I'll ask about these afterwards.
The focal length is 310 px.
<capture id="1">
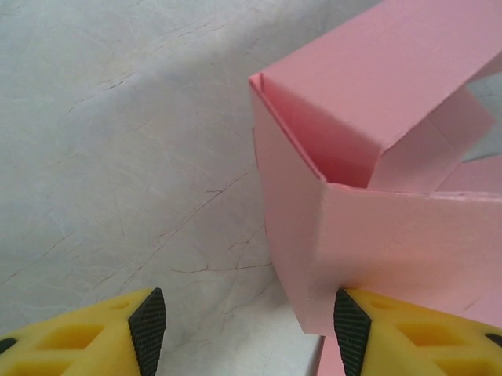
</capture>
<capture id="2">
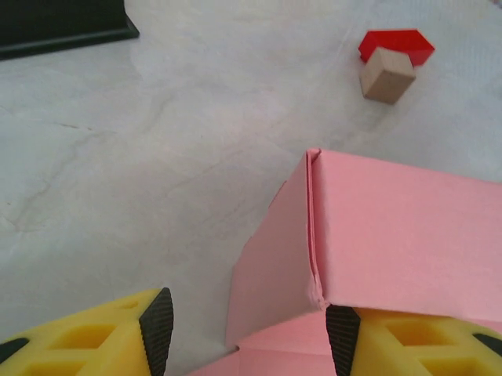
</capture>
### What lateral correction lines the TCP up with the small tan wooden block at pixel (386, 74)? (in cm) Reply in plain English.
11.0 centimeters to the right or so.

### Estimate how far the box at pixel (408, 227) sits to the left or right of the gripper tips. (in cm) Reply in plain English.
3.9 centimeters to the right to line up with the box at pixel (408, 227).

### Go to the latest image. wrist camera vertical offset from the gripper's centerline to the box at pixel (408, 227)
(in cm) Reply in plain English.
Approximately 3.1 centimeters up.

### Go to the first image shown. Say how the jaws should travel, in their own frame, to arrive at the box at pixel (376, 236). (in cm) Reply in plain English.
I'd say 3.0 centimeters to the right, 3.0 centimeters up and 0.7 centimeters back.

